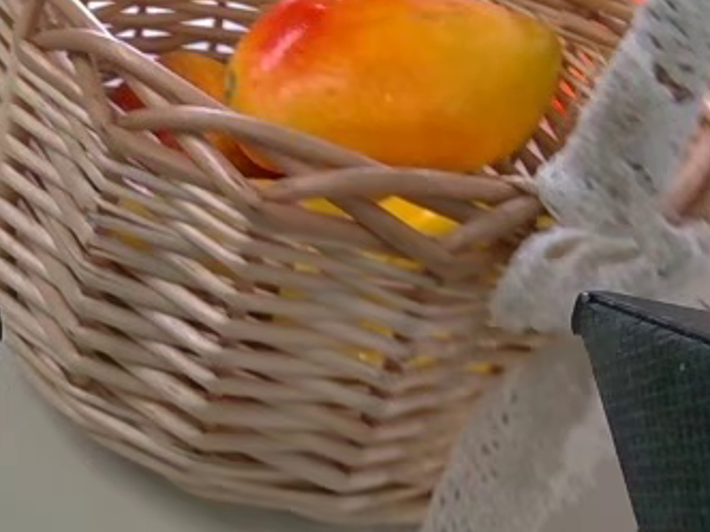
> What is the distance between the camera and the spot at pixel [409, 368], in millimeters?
172
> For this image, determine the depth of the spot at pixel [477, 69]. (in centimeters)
22.6
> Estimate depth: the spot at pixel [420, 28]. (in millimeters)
223
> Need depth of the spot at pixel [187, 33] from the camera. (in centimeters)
30.2
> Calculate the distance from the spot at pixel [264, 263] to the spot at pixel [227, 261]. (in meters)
0.007
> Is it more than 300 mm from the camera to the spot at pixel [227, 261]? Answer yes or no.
No.
